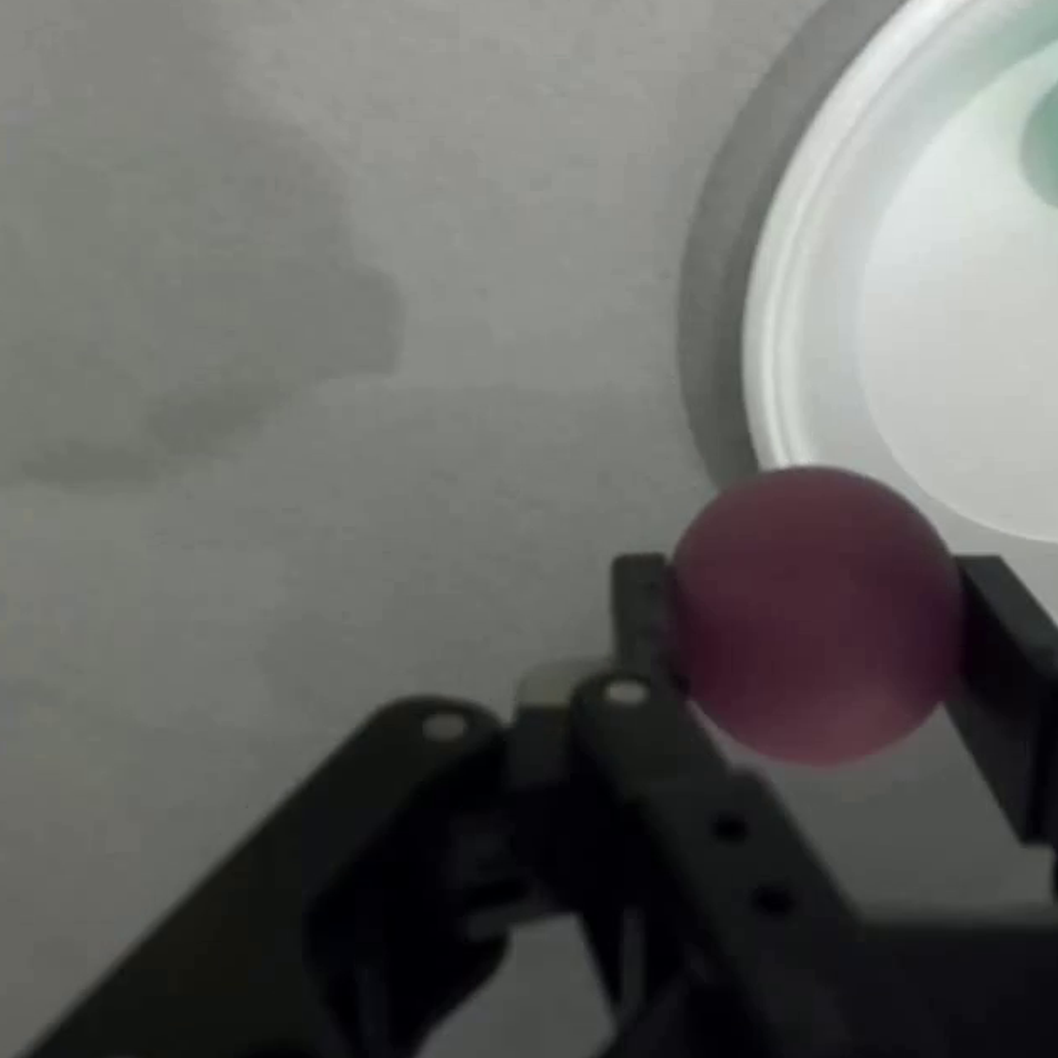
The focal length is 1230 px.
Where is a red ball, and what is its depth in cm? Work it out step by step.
Position in the image: (819, 601)
Opposite edges: (812, 467), (826, 766)
Span in the image = √((826 - 812)² + (766 - 467)²) = 299 px
Actual span ≈ 3.7 cm
Depth = focal length · actual span / span in the image = 1230 · 3.7 / 299 = 15.2 cm
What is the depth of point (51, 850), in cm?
41.8
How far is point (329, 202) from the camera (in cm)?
32.0
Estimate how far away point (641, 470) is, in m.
0.358
